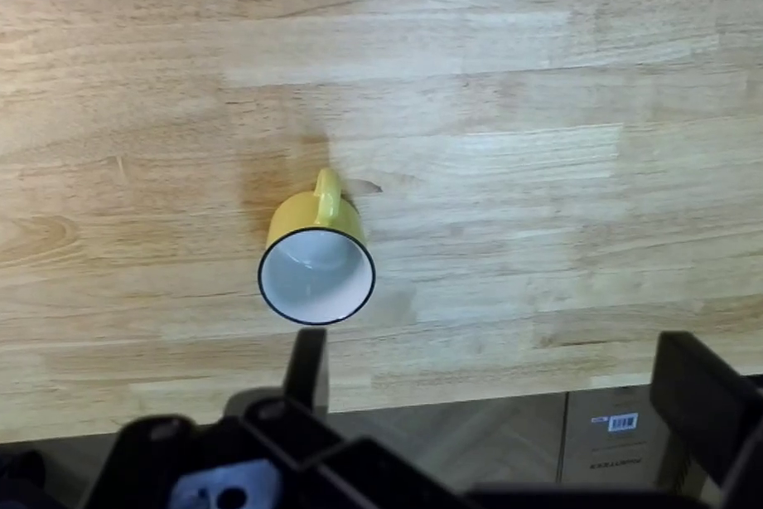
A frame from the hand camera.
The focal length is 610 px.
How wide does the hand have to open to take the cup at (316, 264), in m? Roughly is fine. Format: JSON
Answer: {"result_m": 0.10}
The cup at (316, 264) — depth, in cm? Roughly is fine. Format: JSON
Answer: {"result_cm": 57}
